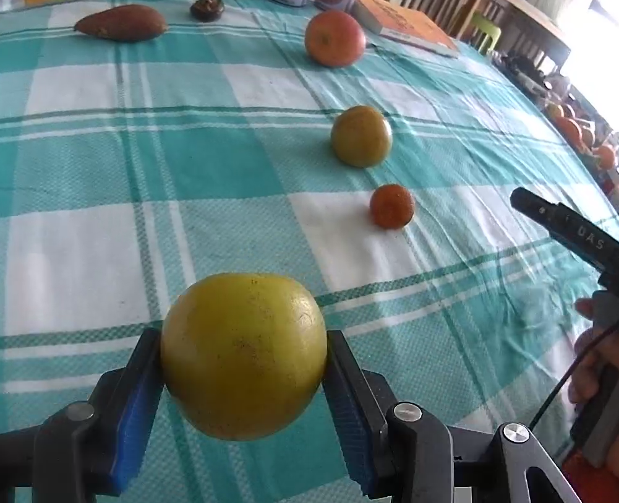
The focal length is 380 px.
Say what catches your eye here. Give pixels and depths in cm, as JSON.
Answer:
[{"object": "orange book", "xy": [407, 22], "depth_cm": 59.1}, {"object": "small dark fruit", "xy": [207, 8], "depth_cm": 36.9}, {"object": "yellow-green round fruit", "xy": [243, 356], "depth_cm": 9.2}, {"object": "small mandarin", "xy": [392, 206], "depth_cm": 25.7}, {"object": "brown oblong fruit", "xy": [120, 23], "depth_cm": 28.7}, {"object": "checked tablecloth", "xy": [98, 177], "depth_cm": 20.9}]

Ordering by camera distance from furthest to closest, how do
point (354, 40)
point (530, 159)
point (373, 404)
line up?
1. point (530, 159)
2. point (354, 40)
3. point (373, 404)

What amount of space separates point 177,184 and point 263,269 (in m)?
0.078

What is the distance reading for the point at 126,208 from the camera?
0.202 metres

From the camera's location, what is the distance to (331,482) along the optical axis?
160 mm

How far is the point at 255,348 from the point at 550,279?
347 mm

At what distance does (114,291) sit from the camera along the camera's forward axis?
0.569 ft

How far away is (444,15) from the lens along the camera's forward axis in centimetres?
186.9

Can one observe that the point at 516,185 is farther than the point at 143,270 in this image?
Yes

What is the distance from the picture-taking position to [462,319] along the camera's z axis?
0.815ft

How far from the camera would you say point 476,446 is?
7.8 centimetres

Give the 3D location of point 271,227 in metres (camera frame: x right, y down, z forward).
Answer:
(-0.023, -0.014, 0.234)

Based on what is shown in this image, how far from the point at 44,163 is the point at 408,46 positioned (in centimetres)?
58.0

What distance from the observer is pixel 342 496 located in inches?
6.20

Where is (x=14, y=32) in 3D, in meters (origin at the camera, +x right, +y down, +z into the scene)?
(-0.304, -0.239, 0.266)

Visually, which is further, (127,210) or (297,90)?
(297,90)

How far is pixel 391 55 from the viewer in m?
0.502

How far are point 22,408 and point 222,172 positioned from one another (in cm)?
18.8
